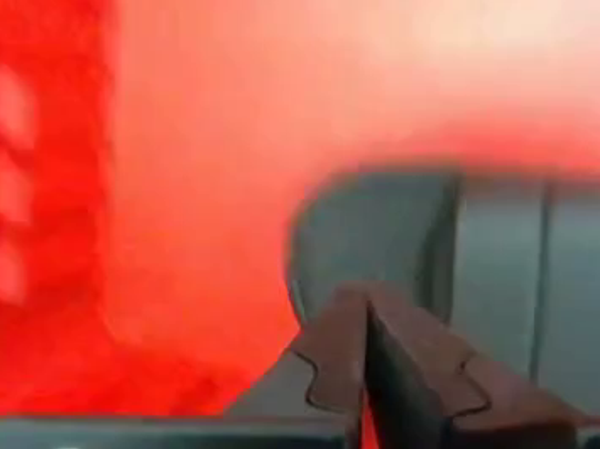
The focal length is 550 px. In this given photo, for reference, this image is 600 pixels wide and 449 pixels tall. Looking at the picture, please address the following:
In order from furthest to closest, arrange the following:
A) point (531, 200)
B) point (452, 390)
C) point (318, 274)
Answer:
point (318, 274) → point (531, 200) → point (452, 390)

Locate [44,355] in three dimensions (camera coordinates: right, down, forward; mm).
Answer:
(-105, 54, 227)

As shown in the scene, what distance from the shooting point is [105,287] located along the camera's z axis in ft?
0.874

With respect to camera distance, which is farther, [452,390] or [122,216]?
[122,216]

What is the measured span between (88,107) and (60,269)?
0.072 m

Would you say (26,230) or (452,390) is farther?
(26,230)

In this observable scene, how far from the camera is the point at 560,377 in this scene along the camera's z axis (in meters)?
0.169

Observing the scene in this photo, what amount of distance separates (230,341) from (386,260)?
0.088m

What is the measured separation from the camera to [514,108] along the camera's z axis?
212 mm

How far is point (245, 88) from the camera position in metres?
0.239

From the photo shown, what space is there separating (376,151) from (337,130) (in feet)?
0.061

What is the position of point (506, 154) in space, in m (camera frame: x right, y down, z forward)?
(0.081, -0.028, 0.214)

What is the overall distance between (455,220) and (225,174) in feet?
0.348

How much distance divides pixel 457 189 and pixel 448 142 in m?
0.035

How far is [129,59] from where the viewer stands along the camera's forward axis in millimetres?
252

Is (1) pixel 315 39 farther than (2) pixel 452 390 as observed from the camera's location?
Yes

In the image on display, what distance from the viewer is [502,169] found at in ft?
0.705

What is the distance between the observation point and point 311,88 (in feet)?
0.760

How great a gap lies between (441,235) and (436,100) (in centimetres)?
6.0

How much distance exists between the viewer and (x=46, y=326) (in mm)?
230

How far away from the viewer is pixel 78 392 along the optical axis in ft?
0.742

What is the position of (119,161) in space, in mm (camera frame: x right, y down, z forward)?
(-85, -30, 259)

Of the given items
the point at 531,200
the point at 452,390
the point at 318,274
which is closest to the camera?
the point at 452,390
